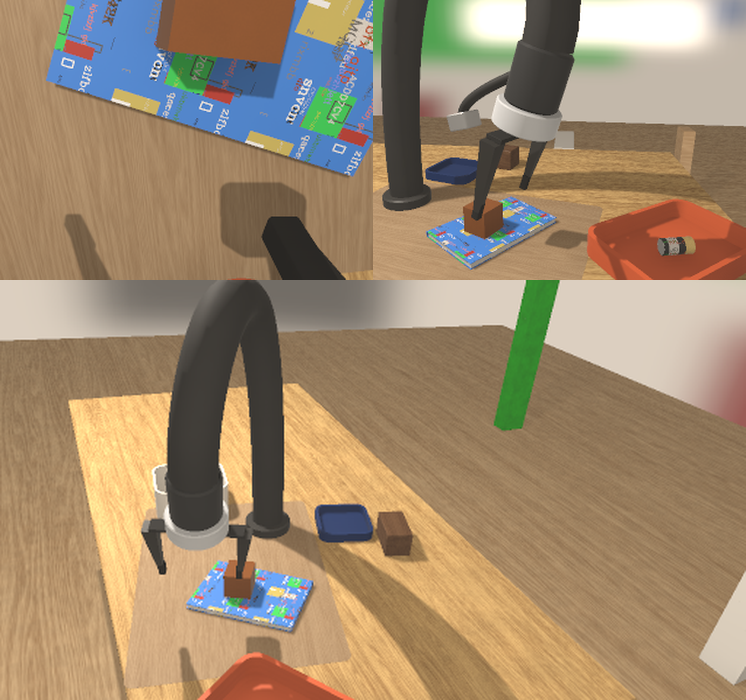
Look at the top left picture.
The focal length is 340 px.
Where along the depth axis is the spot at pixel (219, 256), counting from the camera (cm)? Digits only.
23.7

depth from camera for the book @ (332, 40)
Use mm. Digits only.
195

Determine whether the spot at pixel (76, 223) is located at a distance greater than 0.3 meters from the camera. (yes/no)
no

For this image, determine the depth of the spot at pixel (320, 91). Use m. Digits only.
0.202

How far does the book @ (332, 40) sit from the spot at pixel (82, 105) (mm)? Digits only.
136

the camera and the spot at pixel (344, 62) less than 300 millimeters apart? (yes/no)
yes

